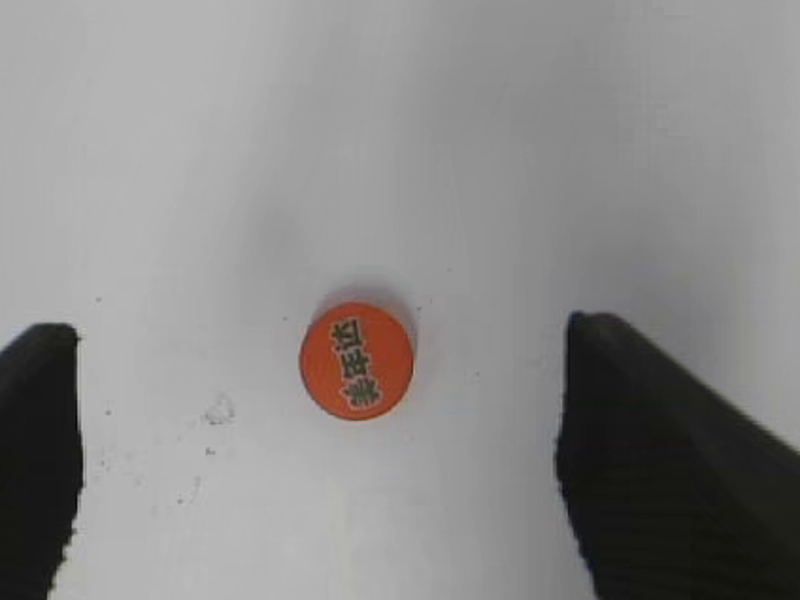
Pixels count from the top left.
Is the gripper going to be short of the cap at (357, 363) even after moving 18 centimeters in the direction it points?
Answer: No
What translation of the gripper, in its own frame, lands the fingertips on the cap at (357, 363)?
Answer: Right 1.0 centimeters, then down 5.6 centimeters, then forward 8.8 centimeters
